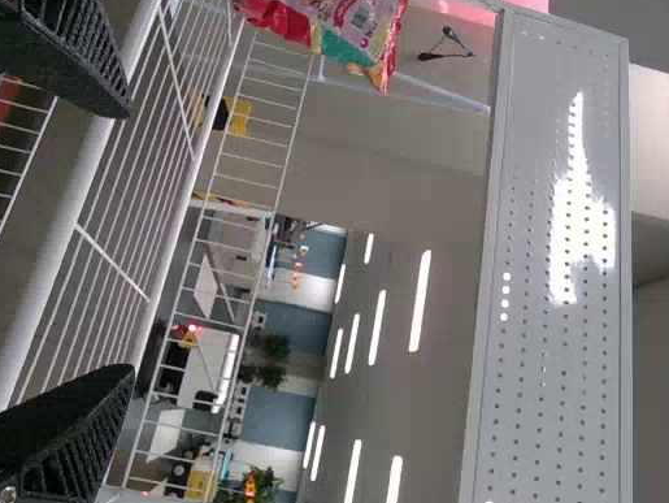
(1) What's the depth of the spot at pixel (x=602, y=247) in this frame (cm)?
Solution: 62.3 centimetres
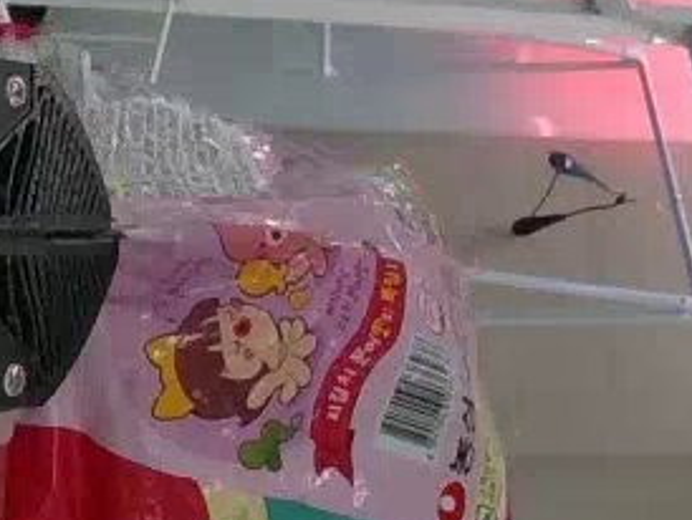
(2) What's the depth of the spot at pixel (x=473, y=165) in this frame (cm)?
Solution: 181.2 centimetres
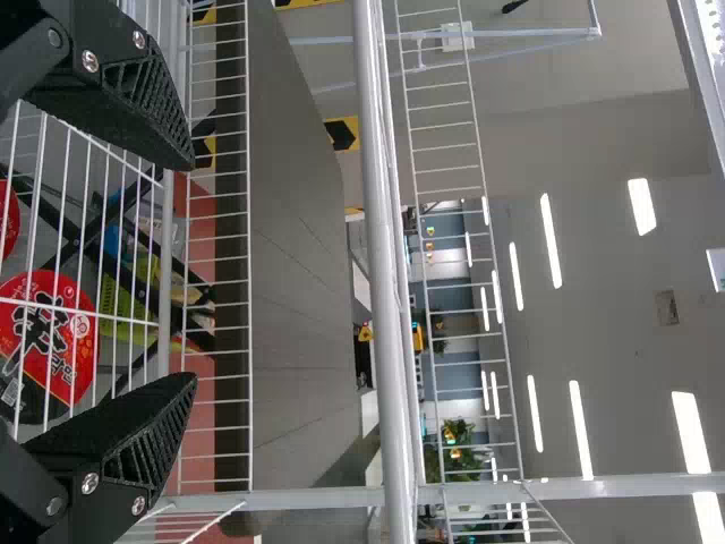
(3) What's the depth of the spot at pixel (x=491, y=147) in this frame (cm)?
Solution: 179.7 centimetres
